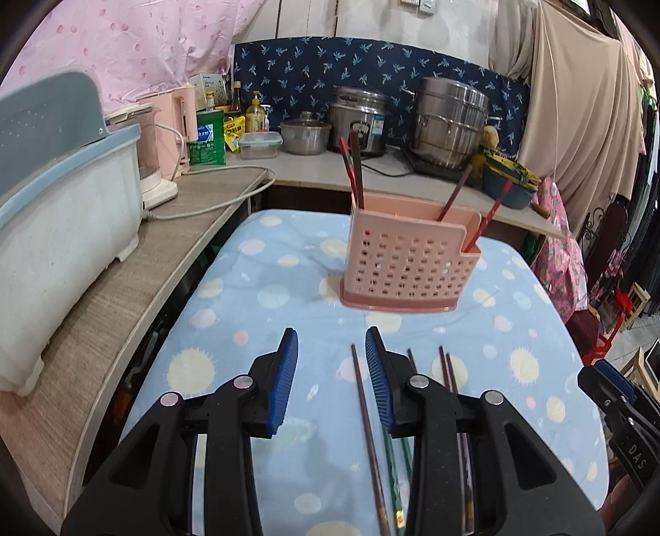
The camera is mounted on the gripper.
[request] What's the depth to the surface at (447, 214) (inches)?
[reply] approx. 12.8 inches
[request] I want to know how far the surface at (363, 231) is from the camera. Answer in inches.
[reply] approx. 11.1 inches
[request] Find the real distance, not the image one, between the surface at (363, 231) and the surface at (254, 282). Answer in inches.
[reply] approx. 7.5 inches
